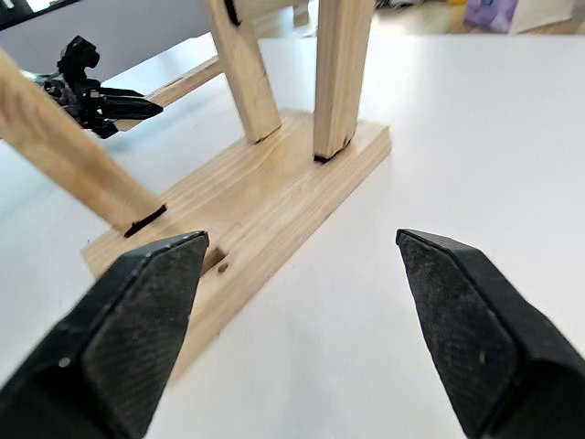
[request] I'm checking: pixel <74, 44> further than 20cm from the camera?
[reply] Yes
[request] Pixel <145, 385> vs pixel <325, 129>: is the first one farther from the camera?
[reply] No
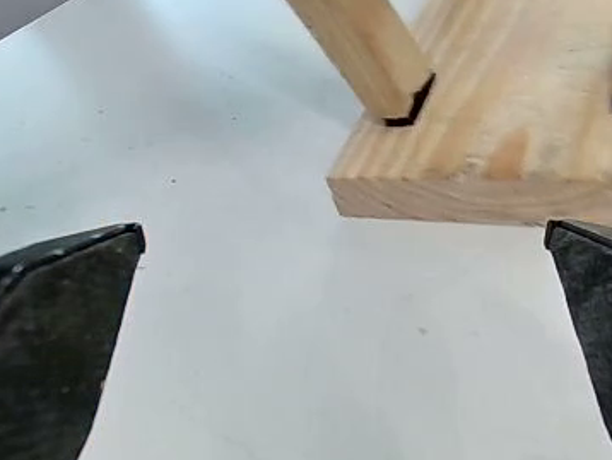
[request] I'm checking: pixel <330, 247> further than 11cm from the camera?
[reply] Yes
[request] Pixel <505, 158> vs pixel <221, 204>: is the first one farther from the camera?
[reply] No
